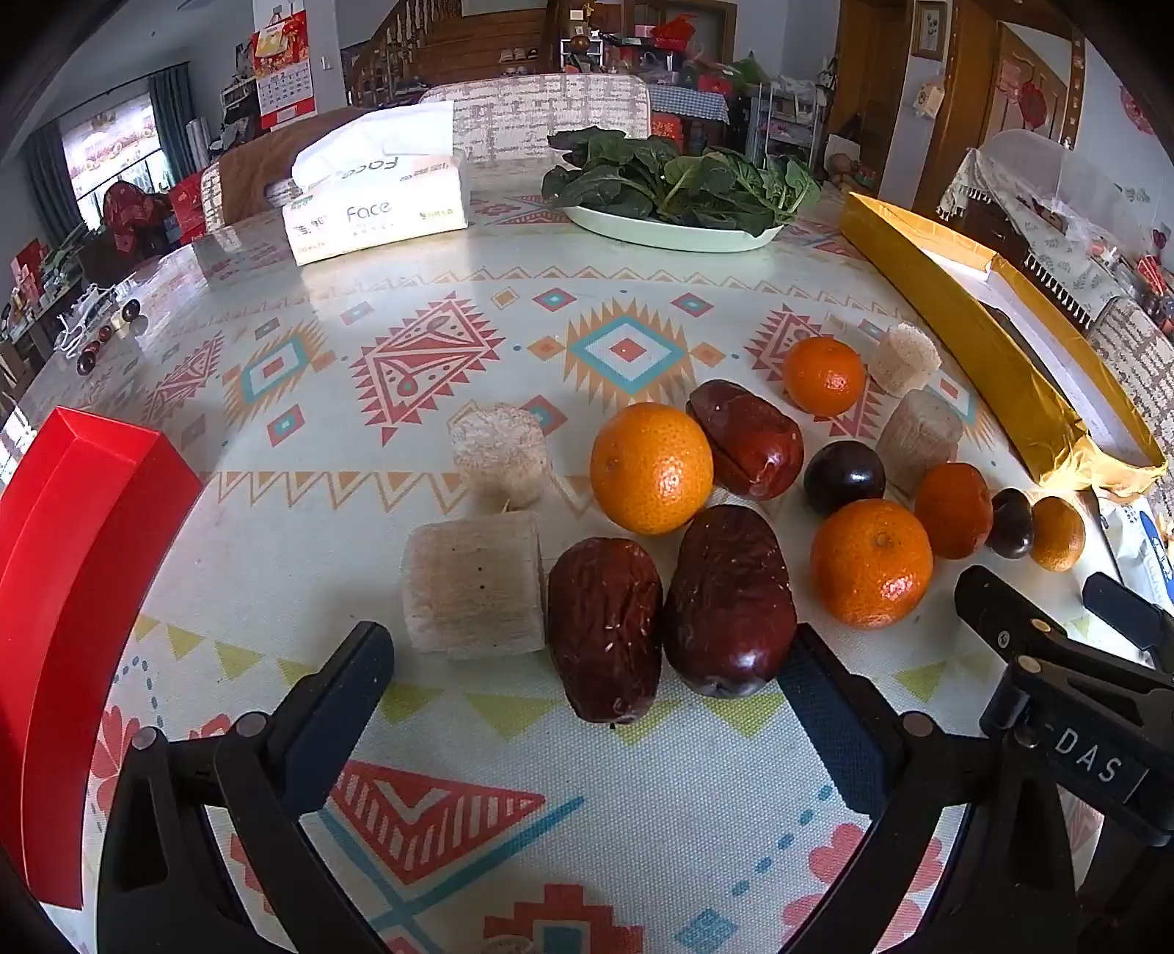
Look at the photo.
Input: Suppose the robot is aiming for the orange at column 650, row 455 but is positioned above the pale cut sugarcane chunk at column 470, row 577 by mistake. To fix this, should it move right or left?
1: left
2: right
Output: 2: right
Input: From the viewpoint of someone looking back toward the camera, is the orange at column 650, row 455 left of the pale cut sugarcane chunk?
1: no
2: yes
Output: 2: yes
